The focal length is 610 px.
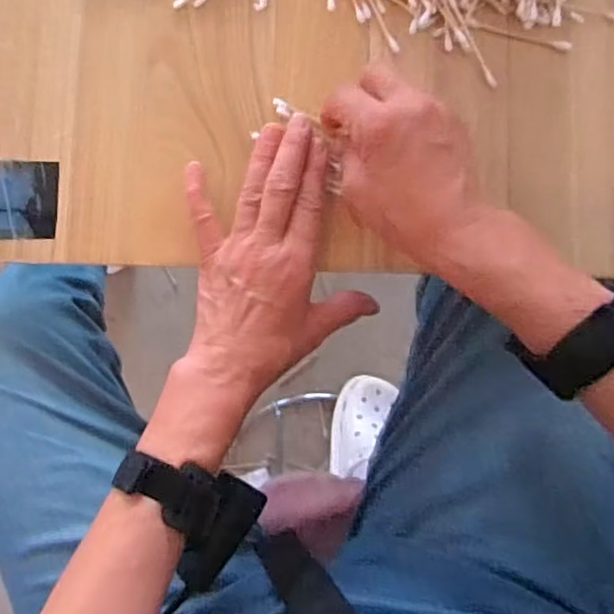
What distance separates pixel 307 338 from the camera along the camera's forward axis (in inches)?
16.30

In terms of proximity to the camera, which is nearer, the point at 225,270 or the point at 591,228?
the point at 225,270

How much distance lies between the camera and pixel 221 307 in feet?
1.300

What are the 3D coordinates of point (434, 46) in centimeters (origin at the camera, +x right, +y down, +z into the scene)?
(8.3, -18.3, 44.5)

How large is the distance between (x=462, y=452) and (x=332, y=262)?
6.22 inches

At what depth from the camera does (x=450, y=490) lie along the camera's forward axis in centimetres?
45.7

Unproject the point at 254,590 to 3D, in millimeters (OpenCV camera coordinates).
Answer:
(-42, 190, 429)

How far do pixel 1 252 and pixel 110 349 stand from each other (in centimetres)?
15.9

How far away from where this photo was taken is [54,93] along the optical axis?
1.427ft

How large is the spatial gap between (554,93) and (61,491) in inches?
17.55

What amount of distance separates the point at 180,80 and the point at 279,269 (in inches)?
6.71

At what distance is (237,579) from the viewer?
1.460ft

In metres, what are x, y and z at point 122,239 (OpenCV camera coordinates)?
(-0.141, -0.051, 0.438)

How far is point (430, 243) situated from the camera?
14.31 inches

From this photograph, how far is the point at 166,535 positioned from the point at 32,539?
149 millimetres

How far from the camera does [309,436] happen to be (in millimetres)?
997

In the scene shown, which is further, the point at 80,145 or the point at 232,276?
the point at 80,145

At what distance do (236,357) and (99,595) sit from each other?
0.497 feet

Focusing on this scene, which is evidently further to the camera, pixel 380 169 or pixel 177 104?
pixel 177 104

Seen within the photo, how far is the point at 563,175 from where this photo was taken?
0.451 metres

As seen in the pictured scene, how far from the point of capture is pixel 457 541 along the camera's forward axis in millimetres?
441
